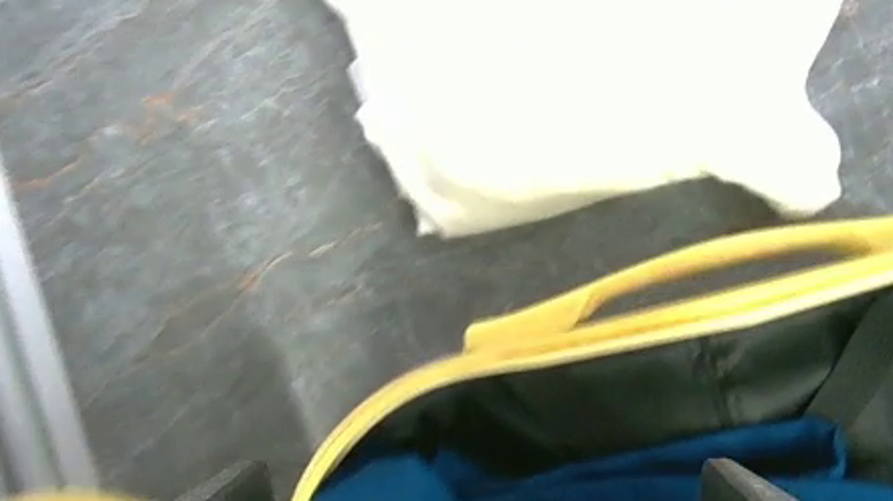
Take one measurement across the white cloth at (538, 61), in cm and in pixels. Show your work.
True size ≈ 22.5 cm
Edge pixels: (356, 61), (811, 61)
Apparent size = 811 − 356 = 455 px
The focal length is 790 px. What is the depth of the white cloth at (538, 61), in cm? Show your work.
Depth = focal length × true size ÷ apparent size = 790 × 22.5 ÷ 455 = 39.1 cm
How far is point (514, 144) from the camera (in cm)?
35.8
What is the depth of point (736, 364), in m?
0.362
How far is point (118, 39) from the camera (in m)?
0.388
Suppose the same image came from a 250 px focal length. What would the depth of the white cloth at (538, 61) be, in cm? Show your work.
Depth = focal length × true size ÷ apparent size = 250 × 22.5 ÷ 455 = 12.4 cm
